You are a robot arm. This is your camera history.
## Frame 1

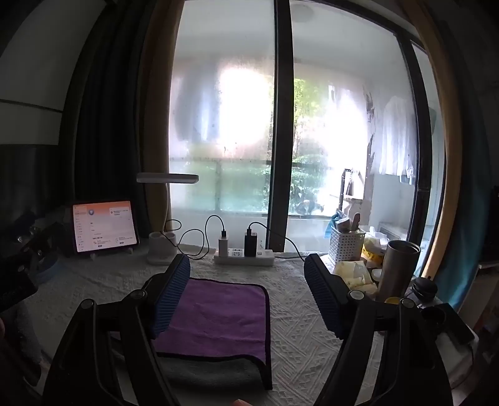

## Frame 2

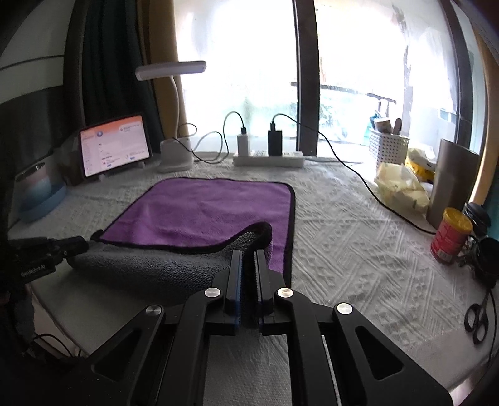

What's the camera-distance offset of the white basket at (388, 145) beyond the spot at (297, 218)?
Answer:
91 mm
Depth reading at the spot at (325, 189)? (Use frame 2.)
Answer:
368 mm
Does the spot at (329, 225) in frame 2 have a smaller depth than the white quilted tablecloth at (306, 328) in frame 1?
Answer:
yes
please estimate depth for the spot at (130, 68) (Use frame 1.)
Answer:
458 mm
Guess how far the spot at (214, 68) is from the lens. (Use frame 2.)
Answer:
569 mm
